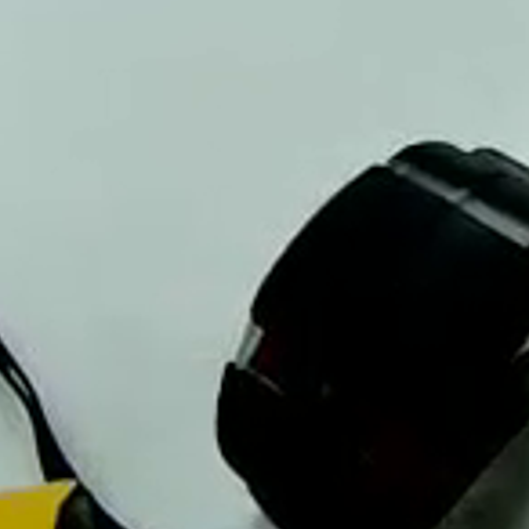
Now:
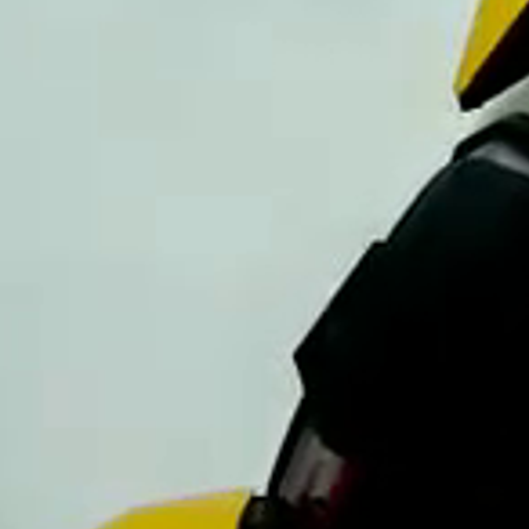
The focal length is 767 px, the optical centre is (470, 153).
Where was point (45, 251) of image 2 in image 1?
[165, 223]
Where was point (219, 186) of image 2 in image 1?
[306, 188]
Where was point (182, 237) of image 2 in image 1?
[272, 223]
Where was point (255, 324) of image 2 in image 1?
hidden
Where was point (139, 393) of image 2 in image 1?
[219, 328]
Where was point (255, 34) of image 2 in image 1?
[355, 73]
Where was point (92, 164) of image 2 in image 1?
[210, 164]
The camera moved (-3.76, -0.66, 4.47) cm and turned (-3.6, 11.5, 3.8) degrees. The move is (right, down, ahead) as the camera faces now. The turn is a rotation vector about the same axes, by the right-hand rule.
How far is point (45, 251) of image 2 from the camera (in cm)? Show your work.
Same point in image 1: (165, 223)
Lens distortion: too large to triangulate
Depth by eye ~ 15.7 cm
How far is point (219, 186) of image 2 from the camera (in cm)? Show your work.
Same point in image 1: (306, 188)
Lens distortion: too large to triangulate
Depth by eye ~ 18.6 cm
